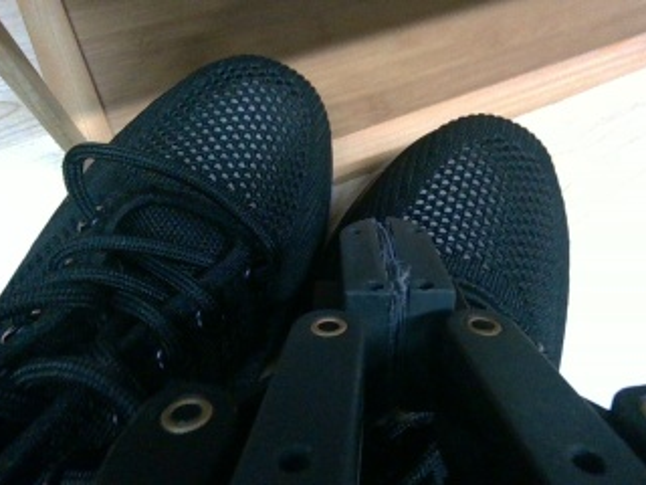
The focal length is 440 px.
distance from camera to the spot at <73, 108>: 21 cm.
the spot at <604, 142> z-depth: 25 cm.
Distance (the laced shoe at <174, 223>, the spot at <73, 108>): 12 cm.
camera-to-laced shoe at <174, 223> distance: 14 cm.
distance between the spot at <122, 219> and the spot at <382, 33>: 20 cm.
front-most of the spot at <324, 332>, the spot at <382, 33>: The spot at <324, 332>.
